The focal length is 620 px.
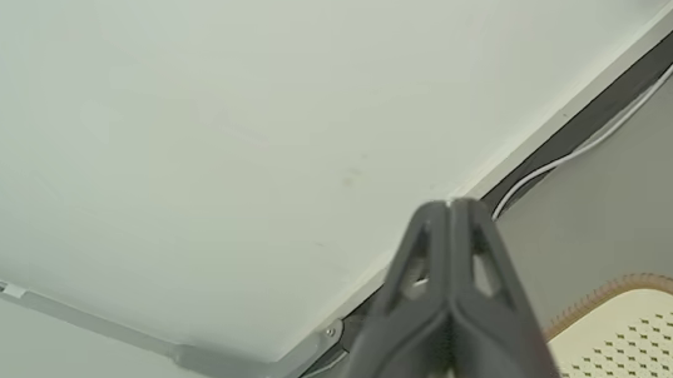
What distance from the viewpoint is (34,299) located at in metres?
0.861

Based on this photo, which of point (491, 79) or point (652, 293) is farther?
point (491, 79)

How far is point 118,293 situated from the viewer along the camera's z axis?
0.876 metres

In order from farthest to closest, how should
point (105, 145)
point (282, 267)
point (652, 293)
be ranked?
point (282, 267)
point (105, 145)
point (652, 293)

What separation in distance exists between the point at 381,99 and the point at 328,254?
0.811ft

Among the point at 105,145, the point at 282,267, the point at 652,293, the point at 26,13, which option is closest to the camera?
the point at 652,293

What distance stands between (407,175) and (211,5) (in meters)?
0.298

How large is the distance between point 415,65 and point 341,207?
21.5 centimetres

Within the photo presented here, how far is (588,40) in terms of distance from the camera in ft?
2.086

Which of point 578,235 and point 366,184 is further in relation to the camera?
point 366,184

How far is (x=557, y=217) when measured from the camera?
692mm

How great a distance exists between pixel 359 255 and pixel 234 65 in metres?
0.312

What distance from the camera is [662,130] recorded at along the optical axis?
24.12 inches

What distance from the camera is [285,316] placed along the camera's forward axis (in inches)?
35.85

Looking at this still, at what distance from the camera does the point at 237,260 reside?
2.770ft

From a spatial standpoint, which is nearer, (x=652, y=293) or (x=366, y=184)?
(x=652, y=293)

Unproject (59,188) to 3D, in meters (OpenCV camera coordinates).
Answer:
(-0.316, -0.002, 0.767)

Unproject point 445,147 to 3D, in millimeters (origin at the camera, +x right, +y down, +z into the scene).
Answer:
(131, -50, 731)

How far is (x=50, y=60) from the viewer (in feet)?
2.180

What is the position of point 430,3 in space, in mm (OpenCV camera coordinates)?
(96, -189, 617)

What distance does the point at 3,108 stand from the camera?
2.300 feet

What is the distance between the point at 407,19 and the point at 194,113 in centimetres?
25.5

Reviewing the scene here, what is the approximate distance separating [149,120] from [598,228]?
0.500m
